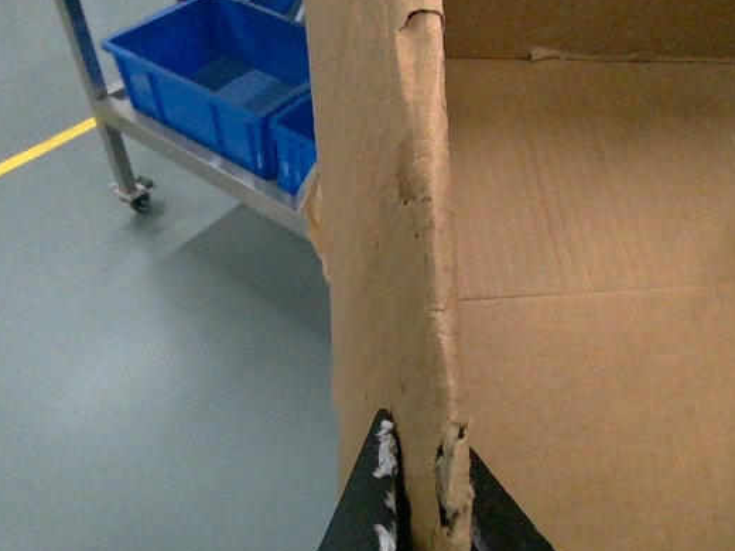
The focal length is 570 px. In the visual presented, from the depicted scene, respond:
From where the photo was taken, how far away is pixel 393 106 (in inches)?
3.63

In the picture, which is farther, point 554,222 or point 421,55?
point 554,222

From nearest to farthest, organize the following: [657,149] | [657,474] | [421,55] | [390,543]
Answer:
[390,543]
[421,55]
[657,474]
[657,149]

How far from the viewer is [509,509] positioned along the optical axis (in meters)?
0.07

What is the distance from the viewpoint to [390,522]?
0.07 meters

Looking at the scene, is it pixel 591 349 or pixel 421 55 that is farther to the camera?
pixel 591 349

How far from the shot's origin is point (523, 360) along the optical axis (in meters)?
0.27

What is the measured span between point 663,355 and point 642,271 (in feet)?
0.15

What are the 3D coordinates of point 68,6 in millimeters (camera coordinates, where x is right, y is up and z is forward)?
(-617, 557, 1208)

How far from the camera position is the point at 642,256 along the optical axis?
0.31m

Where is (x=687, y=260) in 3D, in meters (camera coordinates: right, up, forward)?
(0.172, 0.008, 0.312)

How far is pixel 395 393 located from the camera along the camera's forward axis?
95 mm

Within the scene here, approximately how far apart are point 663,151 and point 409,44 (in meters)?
0.30

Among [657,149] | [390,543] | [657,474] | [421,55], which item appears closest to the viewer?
[390,543]

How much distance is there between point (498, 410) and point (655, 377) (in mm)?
84

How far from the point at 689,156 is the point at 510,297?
150 millimetres

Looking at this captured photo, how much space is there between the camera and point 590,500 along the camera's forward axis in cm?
25.2

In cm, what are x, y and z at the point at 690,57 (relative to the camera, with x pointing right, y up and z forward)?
(19.8, 13.4, 36.2)

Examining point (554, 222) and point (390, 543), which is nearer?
point (390, 543)

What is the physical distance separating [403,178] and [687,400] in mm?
255

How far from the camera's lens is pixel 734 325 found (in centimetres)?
29.9

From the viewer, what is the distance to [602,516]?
0.25 metres

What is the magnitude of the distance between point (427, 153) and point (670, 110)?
13.06 inches
